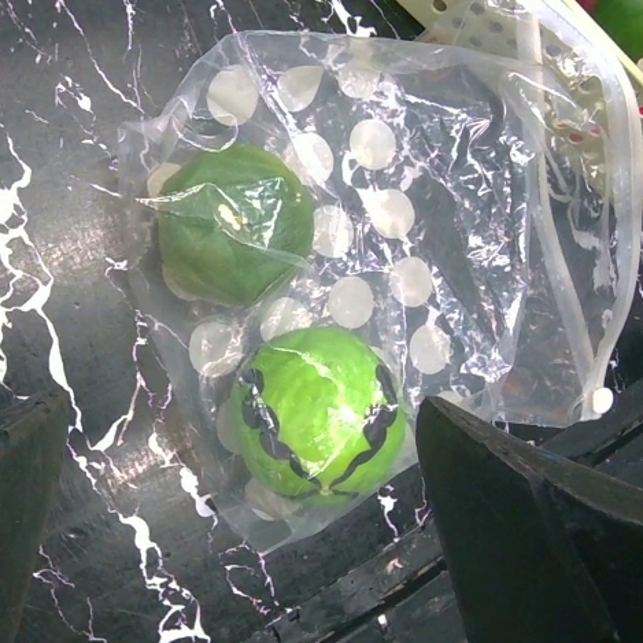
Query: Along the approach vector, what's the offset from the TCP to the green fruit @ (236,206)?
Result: 0.119 meters or so.
